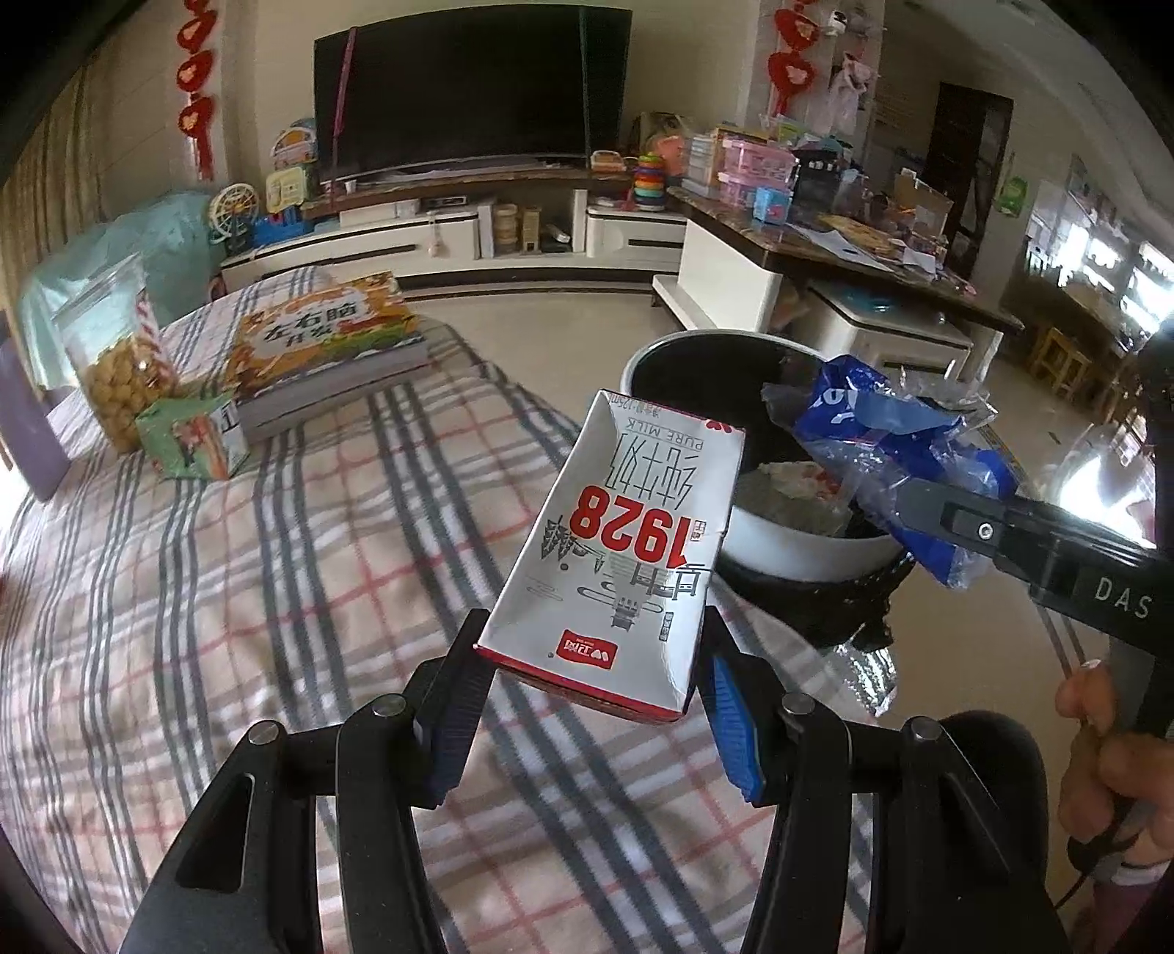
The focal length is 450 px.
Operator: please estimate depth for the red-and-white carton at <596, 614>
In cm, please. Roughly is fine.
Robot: Approx. 10 cm
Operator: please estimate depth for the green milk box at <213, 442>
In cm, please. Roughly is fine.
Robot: Approx. 19 cm
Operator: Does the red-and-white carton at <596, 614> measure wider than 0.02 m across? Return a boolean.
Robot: True
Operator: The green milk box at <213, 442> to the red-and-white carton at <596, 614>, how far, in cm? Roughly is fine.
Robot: Approx. 25 cm
